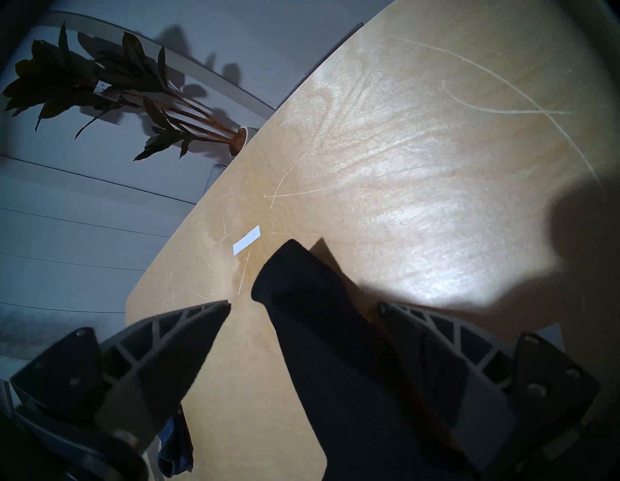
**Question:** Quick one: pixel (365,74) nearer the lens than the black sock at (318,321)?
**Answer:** No.

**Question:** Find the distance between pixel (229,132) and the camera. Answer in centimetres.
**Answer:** 139.1

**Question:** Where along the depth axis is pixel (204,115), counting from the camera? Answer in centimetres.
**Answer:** 127.5

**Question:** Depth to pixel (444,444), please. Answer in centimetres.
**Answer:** 8.3

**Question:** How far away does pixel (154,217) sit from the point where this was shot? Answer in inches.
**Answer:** 82.5

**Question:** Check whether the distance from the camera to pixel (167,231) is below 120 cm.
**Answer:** No.

